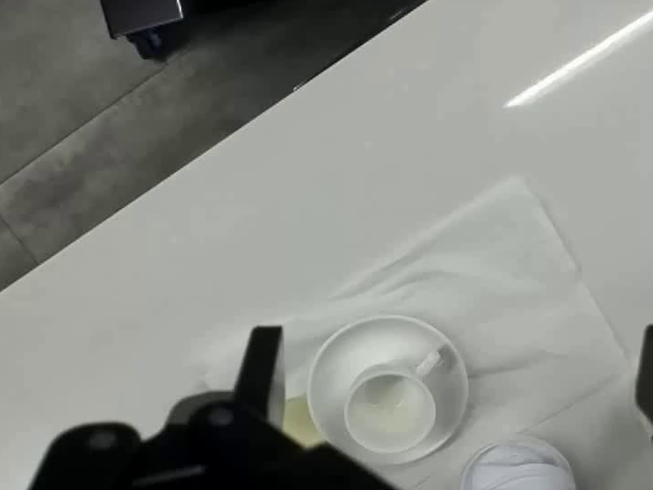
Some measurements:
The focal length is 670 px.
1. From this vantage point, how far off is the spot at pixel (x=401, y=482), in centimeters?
51.4 centimeters from the camera.
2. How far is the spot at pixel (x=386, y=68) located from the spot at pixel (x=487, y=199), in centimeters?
roughly 11.6 centimeters
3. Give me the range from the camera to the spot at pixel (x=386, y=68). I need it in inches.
Roughly 18.2 inches.
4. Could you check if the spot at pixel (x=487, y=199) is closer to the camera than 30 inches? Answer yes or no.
yes
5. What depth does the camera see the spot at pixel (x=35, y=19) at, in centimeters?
The spot at pixel (x=35, y=19) sits about 144.1 centimeters away.
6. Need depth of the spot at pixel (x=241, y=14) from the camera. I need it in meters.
The spot at pixel (x=241, y=14) sits about 1.420 meters away.
